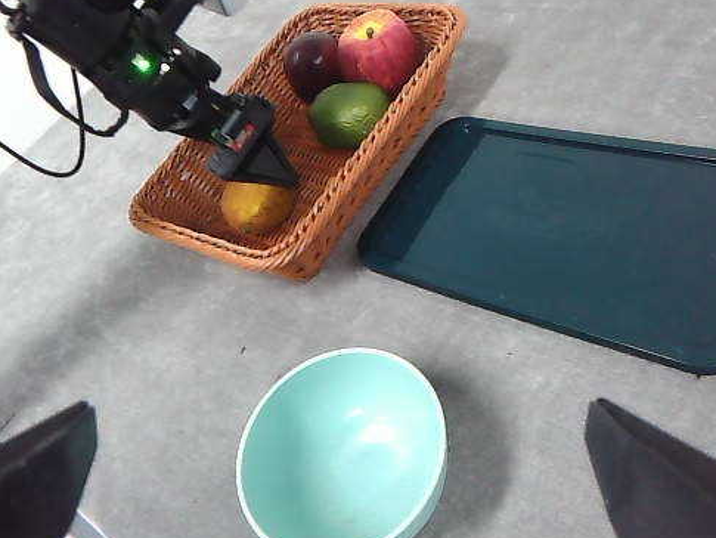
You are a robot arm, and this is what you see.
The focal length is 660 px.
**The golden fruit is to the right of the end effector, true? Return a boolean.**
false

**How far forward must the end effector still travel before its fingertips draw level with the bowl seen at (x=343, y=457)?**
22.8 centimetres

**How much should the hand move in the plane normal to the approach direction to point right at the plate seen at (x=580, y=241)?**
right 15.9 centimetres; down 7.7 centimetres

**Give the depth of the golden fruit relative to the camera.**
53.2 centimetres

